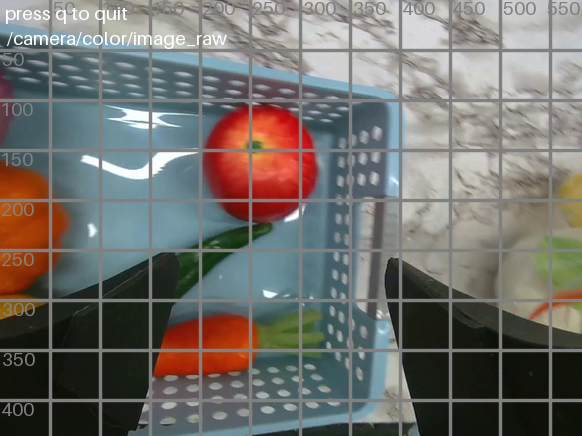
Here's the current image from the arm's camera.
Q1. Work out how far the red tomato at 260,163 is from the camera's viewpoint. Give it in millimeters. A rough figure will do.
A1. Approx. 204 mm.

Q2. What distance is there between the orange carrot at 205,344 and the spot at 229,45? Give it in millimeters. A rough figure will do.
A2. Approx. 220 mm.

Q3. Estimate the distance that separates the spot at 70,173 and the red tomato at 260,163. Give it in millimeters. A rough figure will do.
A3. Approx. 139 mm.

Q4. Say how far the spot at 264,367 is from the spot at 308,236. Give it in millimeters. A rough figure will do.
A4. Approx. 107 mm.

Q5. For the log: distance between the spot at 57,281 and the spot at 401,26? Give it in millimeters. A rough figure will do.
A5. Approx. 340 mm.

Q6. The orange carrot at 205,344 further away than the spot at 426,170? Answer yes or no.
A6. No.

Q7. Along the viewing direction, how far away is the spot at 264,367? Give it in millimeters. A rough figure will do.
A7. Approx. 271 mm.

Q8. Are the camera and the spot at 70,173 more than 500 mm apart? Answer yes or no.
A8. No.

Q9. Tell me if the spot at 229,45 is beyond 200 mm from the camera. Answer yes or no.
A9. Yes.

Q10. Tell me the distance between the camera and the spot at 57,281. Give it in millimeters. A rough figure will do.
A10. Approx. 243 mm.

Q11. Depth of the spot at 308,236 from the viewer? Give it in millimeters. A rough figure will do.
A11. Approx. 293 mm.

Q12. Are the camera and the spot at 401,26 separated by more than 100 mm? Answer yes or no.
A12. Yes.

